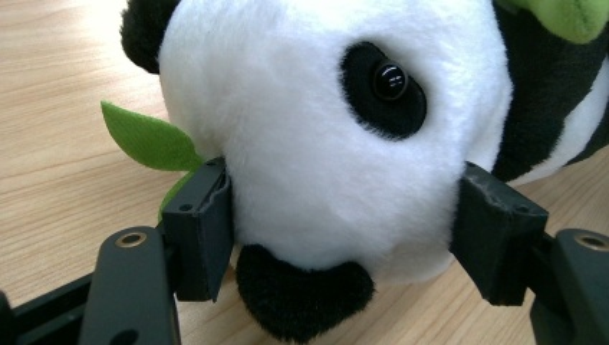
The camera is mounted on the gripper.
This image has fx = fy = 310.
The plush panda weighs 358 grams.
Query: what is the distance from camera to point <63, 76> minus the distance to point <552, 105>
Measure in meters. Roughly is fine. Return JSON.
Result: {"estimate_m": 0.06}
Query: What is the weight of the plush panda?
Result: 358 grams
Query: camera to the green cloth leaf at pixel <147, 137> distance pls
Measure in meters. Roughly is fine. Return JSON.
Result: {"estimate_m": 0.10}
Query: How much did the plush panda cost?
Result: I can't tell its price from the photo.
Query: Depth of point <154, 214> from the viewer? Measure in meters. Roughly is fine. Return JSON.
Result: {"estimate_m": 0.14}
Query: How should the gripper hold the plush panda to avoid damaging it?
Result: Squeeze it gently but firmly around the soft stuffed part, without pulling on the eye or the leaves.
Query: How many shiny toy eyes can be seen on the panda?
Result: One shiny eye can be seen.
